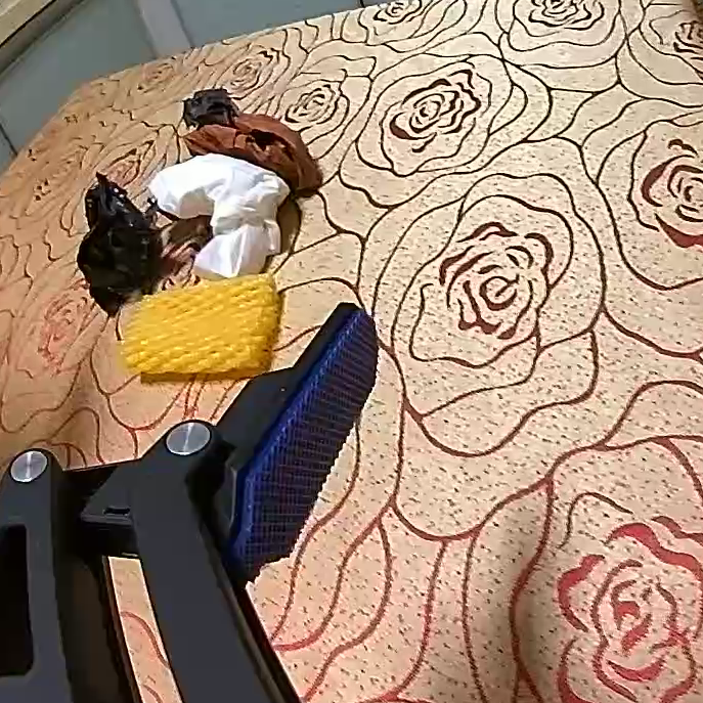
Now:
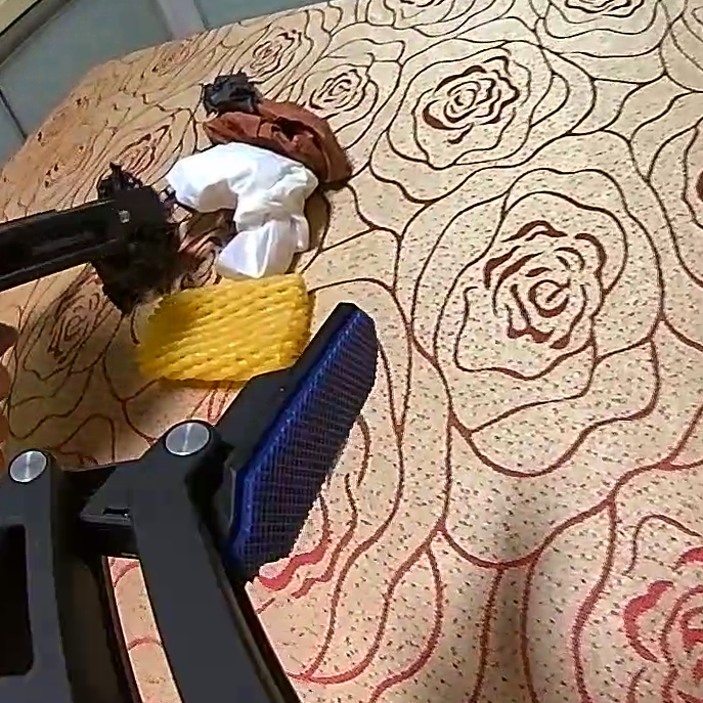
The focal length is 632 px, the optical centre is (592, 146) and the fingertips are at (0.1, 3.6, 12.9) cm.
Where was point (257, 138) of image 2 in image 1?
[232, 149]
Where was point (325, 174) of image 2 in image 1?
[297, 182]
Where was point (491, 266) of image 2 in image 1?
[446, 265]
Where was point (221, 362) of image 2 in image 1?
[197, 355]
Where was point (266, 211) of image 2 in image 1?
[240, 216]
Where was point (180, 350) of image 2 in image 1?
[159, 345]
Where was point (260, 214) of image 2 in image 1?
[234, 219]
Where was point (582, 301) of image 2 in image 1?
[529, 295]
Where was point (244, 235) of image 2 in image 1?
[218, 239]
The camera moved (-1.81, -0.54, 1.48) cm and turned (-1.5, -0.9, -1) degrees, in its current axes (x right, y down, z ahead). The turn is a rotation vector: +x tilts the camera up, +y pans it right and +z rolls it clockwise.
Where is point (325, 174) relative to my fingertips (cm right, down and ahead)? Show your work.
Same point in image 1: (297, 182)
Lens distortion: too large to triangulate
Depth ≈ 29.1 cm
Right of the camera ≈ -13.1 cm
Down from the camera ≈ 1.4 cm
From the fingertips = (right, down, depth) - fingertips = (-13.1, 1.4, 29.1) - (0.1, 3.6, 12.9) = (-13.2, -2.2, 16.2) cm
Would the fingertips close on that exact spot? no
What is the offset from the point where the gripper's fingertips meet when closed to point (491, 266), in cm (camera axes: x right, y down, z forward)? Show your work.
Same point in image 1: (446, 265)
Lens distortion: too large to triangulate
Depth ≈ 24.7 cm
Right of the camera = (x - centre x) · depth / focal length = (491 - 592) · 24.7 / 632 = -3.9 cm
Down from the camera = (y - centre y) · depth / focal length = (266 - 146) · 24.7 / 632 = 4.7 cm
From the fingertips = (right, down, depth) - fingertips = (-3.9, 4.7, 24.7) - (0.1, 3.6, 12.9) = (-4.0, 1.1, 11.8) cm
Would the fingertips close on that exact spot? no
